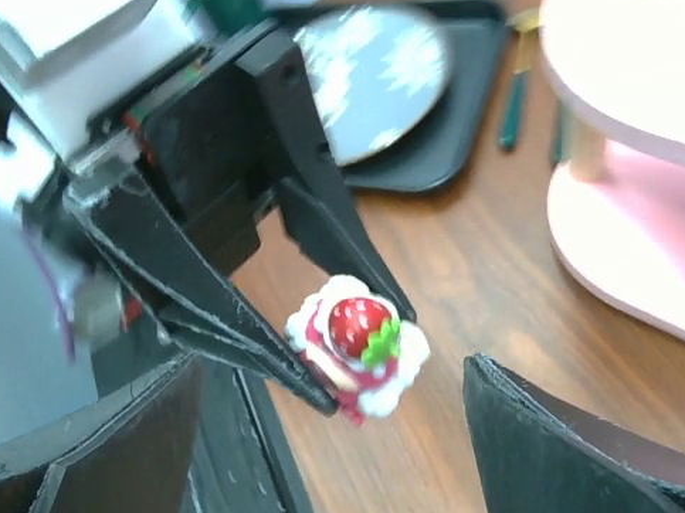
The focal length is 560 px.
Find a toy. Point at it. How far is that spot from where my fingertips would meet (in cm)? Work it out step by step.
Where the fingertips would meet: pixel (329, 363), depth ≈ 14.9 cm
Toy: pixel (366, 354), depth ≈ 17.1 cm
Forward = object depth - fingertip depth = 17.1 - 14.9 = 2.2 cm
Right of the fingertips ≈ 1.1 cm
Down from the fingertips ≈ 0.0 cm
Total distance = sqrt(forward^2 + right^2 + down^2) = sqrt(2.2^2 + 1.1^2 + 0.0^2) = 2.5 cm
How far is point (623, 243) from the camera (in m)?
0.387
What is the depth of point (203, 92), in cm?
18.1
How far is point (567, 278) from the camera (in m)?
0.417
